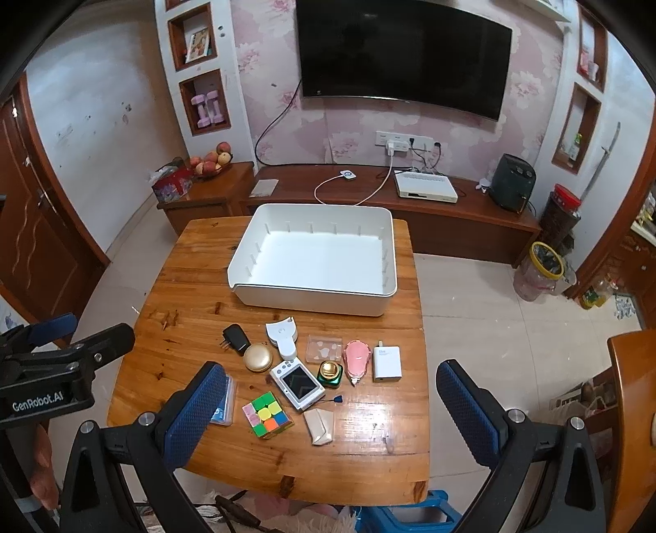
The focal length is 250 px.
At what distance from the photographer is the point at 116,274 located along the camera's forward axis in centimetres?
145.3

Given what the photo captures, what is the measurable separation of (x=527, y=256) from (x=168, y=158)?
3249 mm

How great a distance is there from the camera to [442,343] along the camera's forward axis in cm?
109.7

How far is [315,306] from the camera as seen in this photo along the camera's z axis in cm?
45.7

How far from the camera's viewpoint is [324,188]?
122.6 centimetres

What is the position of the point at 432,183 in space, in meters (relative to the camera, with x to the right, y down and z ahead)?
(0.532, -0.567, 1.181)

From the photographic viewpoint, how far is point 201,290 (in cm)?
51.9

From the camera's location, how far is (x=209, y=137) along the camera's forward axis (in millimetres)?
1147

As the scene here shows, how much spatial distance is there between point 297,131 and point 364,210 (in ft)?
3.382

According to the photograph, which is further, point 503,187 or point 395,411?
point 503,187

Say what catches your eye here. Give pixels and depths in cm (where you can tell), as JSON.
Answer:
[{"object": "wooden chair", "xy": [634, 410]}, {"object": "empty white bin", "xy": [386, 301], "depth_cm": 41.9}, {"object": "colour cube", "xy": [267, 414], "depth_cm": 32.3}, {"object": "white charger", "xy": [386, 363], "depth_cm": 39.0}, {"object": "white handheld console", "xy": [300, 386], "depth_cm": 37.3}, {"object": "blue stool", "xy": [394, 517]}]

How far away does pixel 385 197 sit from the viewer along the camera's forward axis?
1.168 metres

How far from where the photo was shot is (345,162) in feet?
4.492

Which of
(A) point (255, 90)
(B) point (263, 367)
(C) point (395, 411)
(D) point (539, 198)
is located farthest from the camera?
(D) point (539, 198)

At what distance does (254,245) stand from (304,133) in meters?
1.044

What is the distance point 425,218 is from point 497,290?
0.621 metres

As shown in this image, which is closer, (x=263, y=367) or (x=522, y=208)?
(x=263, y=367)

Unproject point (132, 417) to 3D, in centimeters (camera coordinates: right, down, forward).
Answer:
(-40.0, 25.6, 34.0)
